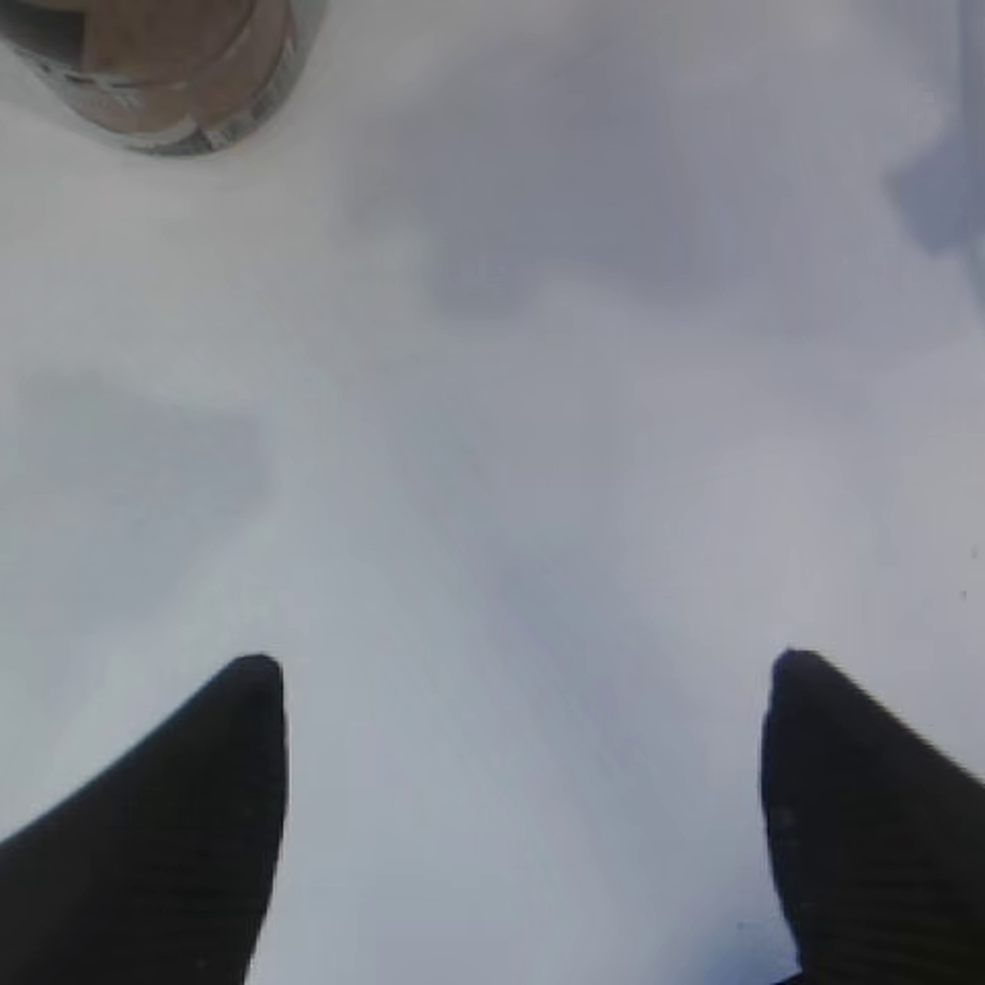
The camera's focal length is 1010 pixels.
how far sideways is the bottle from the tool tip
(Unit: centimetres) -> Left by 6.6 cm.
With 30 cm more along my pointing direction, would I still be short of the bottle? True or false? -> False.
